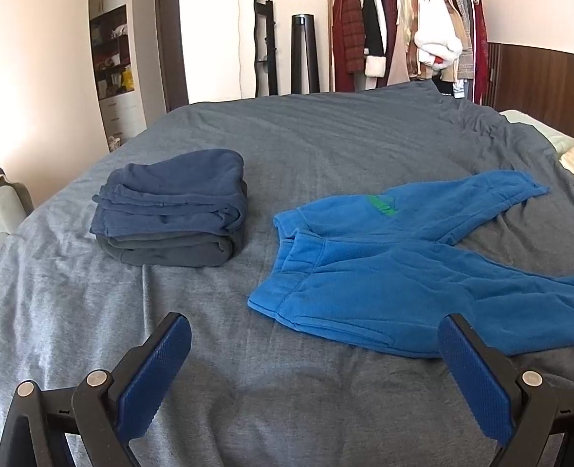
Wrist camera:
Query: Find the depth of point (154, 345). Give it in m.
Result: Somewhere near 0.087 m.
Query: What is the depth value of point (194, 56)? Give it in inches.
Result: Looks like 67.9 in.
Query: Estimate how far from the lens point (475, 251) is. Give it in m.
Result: Close to 0.363 m.
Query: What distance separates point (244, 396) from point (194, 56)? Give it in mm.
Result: Straight line: 2097 mm.
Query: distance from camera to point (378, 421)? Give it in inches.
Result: Depth: 7.7 in.
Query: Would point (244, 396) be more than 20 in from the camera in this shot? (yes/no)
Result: no
